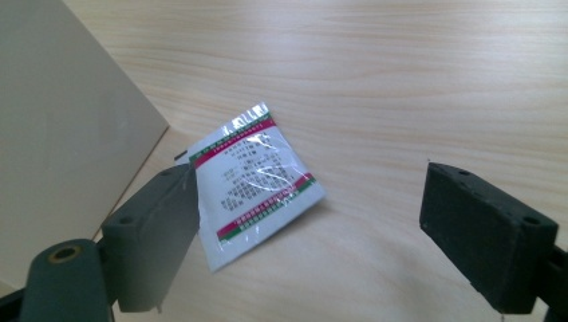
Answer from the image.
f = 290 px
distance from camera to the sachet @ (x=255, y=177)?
16.3 centimetres
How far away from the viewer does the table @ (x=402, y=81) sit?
18.4 centimetres
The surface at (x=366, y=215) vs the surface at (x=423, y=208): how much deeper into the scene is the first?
4.9 centimetres
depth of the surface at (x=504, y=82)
16.7 centimetres
